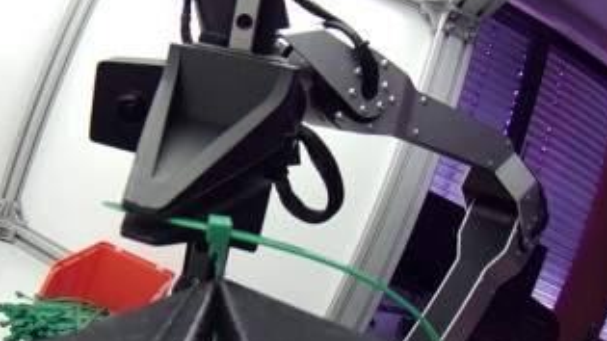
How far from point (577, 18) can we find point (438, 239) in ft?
5.91

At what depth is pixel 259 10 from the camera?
6.34 inches

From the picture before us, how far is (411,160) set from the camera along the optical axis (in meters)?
0.77

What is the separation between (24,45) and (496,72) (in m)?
2.55

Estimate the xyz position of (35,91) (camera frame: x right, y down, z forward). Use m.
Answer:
(-0.544, -0.168, 0.767)

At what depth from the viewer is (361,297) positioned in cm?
75.9

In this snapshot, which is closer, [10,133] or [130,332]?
[130,332]

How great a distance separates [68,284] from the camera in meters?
0.55

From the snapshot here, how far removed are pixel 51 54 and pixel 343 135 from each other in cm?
61.5

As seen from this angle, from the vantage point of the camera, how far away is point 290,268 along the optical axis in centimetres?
79.7

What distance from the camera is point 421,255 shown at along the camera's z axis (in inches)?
69.38

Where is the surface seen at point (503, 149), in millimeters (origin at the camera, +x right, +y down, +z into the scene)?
(176, -18, 353)

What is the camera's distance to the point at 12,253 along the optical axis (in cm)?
71.1

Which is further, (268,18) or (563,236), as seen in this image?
(563,236)

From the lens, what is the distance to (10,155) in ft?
2.50

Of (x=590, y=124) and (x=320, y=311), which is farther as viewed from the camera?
(x=590, y=124)

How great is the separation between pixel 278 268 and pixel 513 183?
1.742 feet
